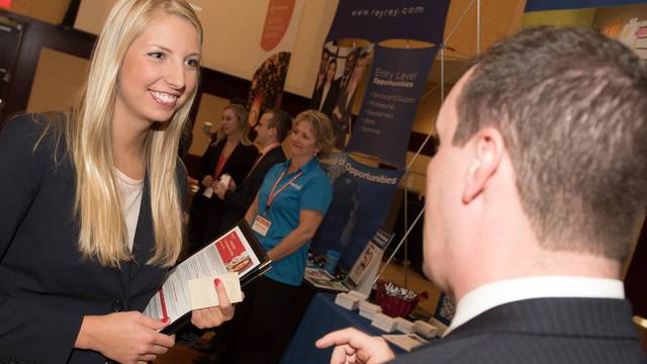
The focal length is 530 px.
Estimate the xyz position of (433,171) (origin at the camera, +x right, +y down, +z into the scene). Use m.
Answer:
(0.17, -0.02, 0.82)

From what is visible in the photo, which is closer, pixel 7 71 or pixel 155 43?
pixel 155 43

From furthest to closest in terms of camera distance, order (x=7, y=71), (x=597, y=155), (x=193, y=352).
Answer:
(x=7, y=71)
(x=193, y=352)
(x=597, y=155)

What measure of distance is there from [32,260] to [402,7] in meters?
3.50

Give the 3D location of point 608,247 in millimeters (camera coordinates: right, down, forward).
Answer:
(364, 83, 681)

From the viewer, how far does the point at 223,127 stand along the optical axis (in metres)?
5.27

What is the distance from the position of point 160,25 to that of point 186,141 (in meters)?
2.33

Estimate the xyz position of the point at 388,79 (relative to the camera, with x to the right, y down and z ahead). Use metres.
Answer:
(0.49, -0.78, 4.03)

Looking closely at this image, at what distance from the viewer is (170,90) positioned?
5.29 feet

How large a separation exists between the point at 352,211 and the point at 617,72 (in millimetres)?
3416

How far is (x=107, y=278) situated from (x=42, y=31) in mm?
6705

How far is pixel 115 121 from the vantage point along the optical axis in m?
1.61

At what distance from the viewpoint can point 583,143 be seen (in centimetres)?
66

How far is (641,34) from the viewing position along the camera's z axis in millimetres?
2135

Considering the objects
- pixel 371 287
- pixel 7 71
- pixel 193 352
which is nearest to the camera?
pixel 371 287

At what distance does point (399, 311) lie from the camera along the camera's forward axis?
300 centimetres

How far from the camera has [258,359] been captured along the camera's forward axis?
3580 millimetres

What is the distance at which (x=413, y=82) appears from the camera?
375 centimetres

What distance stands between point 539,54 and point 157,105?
1.19m

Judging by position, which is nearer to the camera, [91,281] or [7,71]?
[91,281]

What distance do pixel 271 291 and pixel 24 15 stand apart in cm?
565

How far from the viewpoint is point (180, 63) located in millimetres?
1604

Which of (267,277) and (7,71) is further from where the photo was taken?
(7,71)
